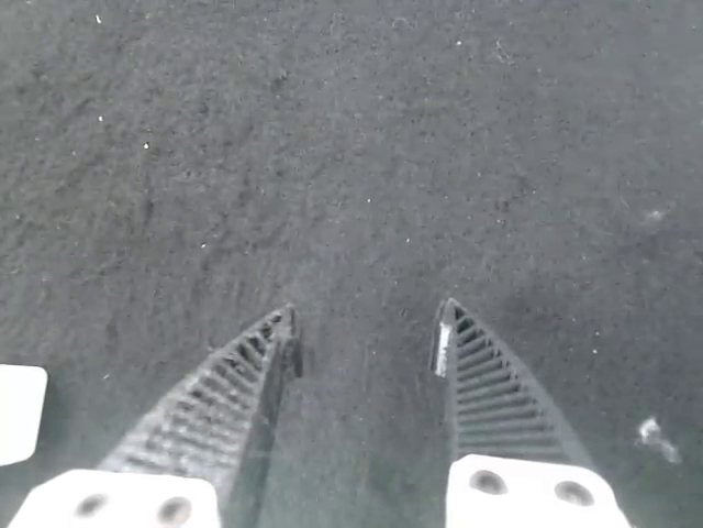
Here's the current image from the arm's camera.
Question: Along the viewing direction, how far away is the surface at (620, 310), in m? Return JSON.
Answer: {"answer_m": 0.153}

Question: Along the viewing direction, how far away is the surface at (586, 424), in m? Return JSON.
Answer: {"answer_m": 0.146}

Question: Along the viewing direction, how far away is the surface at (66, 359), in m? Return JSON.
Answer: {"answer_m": 0.168}

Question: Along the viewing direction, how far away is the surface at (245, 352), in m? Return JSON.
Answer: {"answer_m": 0.115}

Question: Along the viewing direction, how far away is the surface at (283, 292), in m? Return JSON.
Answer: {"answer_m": 0.165}

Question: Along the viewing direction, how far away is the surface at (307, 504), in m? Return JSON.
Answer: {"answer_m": 0.149}

